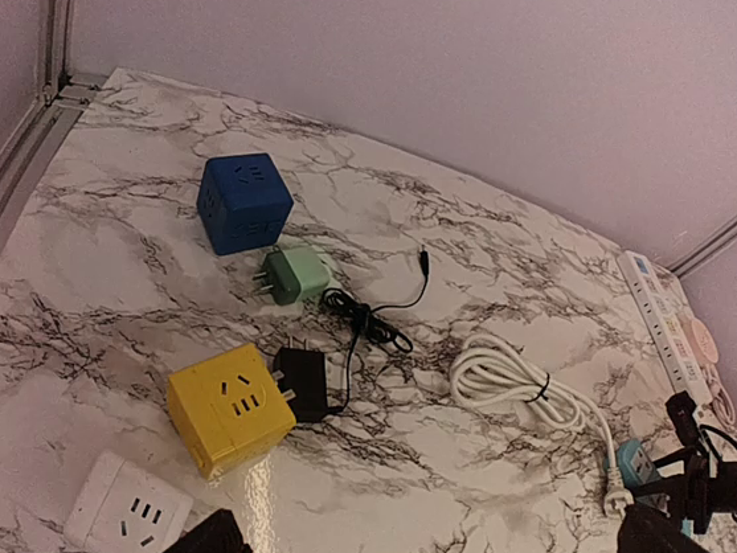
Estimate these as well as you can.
Reading the picture as a north-up map, is the white socket at [129, 515] further north than the yellow cube socket at [230, 413]?
no

Of the statements the yellow cube socket at [230, 413] is nearer or the green adapter is nearer, regarding closeness to the lens, which one is an error?
the green adapter is nearer

Which side of the green adapter would I tap, right or left as seen in the image, to move it closer to the white socket at [129, 515]?
right

One statement says the white socket at [129, 515] is right of the image centre; another says it is left. Which should be accepted, the first or the second?
the second

If the robot shifts sideways to the camera's right, does it go toward or away from the blue cube socket at [246, 201]?
away from

Of right or left, which half of the picture lacks the yellow cube socket at [230, 413]?
right

